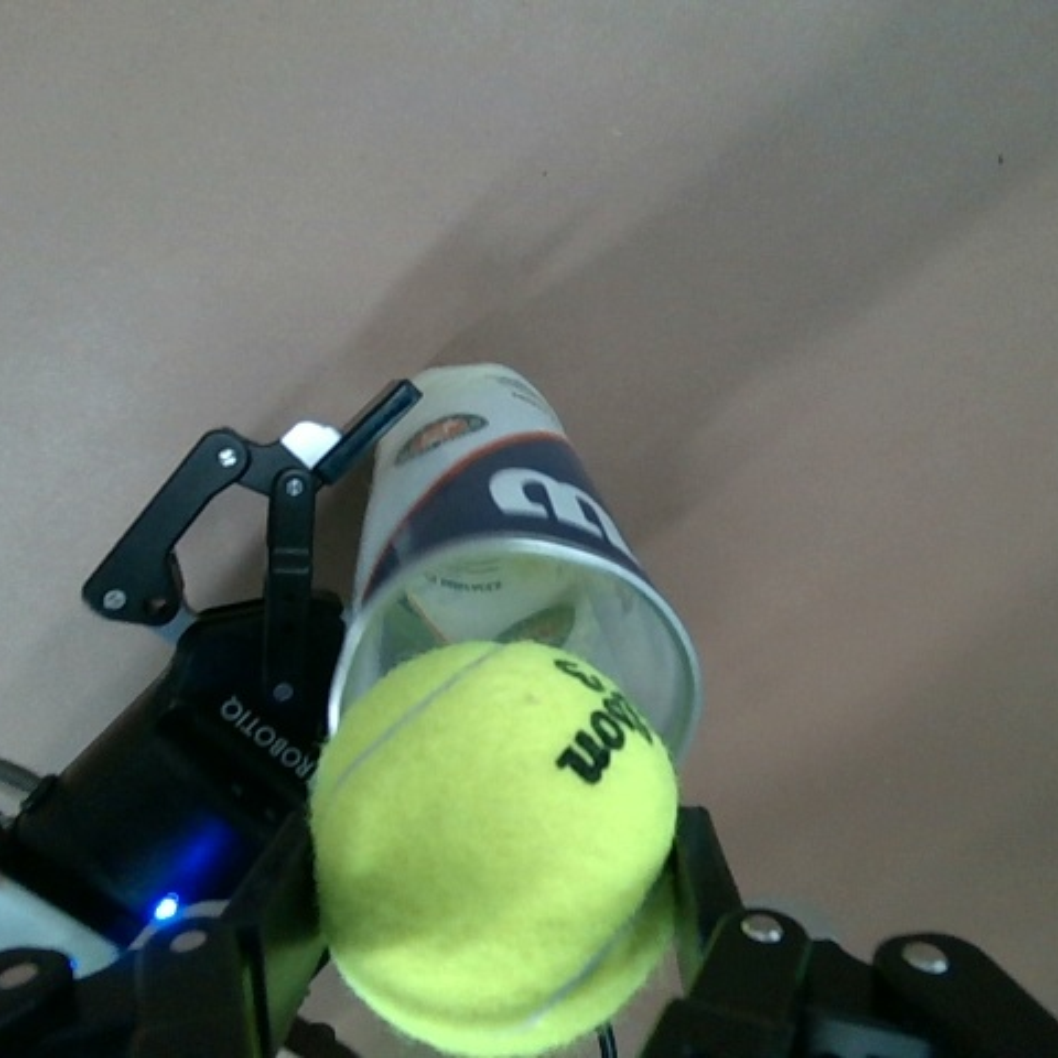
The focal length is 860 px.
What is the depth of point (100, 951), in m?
0.18
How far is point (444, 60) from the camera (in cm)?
29.9
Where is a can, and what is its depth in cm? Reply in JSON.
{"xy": [492, 541], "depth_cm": 16.7}
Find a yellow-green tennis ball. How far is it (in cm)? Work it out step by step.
Pixel: (492, 810)
Edge pixels: (316, 849), (668, 849)
Size in the image = 668 − 316 = 352 px
Physical size ≈ 5.6 cm
Depth = focal length × physical size / size in the image = 860 × 5.6 / 352 = 13.7 cm
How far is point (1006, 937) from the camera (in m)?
0.53
